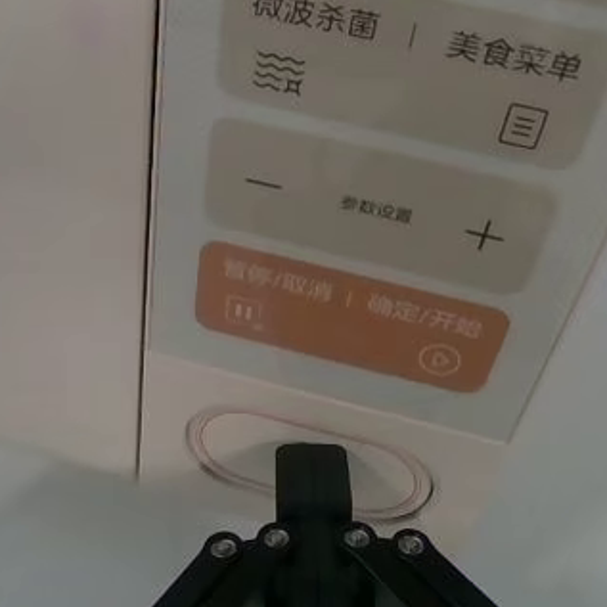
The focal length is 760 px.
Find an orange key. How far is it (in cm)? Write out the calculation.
Location: (355, 320)
Edge pixels: (199, 282), (496, 354)
Span in pixels = √((496 − 199)² + (354 − 282)²) = 306 px
Physical span ≈ 5.8 cm
Distance from the camera = focal length × physical span ÷ span in pixels = 760 × 5.8 ÷ 306 = 14.4 cm
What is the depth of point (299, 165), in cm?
12.8
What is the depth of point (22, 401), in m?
0.18
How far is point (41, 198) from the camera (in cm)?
14.6
